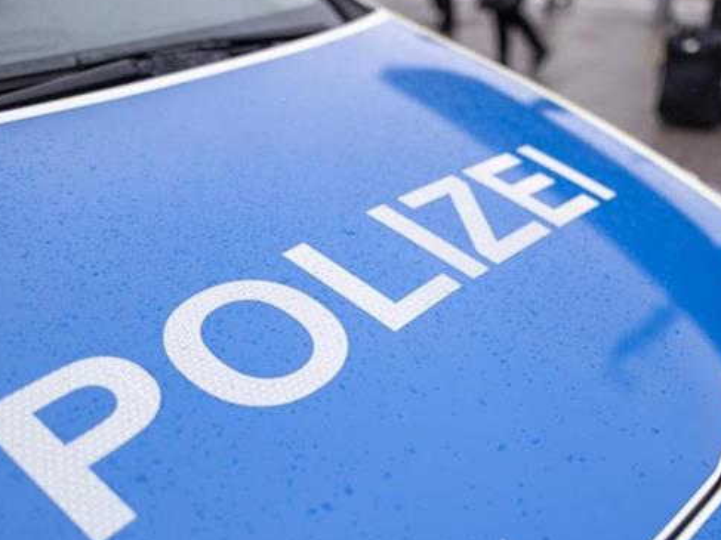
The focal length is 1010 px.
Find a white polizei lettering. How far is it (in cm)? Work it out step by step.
Pixel: (298, 305)
Endpoints: (18, 465), (578, 172)
Apparent size = √((578 - 18)² + (465 - 172)²) = 632 px
Real size ≈ 66.1 cm
Depth = focal length × real size / apparent size = 1010 × 66.1 / 632 = 105.6 cm
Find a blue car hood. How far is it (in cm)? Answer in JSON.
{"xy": [327, 474], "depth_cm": 100.1}
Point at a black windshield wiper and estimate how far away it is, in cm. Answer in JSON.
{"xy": [67, 77], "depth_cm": 132.6}
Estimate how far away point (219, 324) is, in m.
1.087
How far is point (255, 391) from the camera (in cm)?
104.6
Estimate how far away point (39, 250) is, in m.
1.118
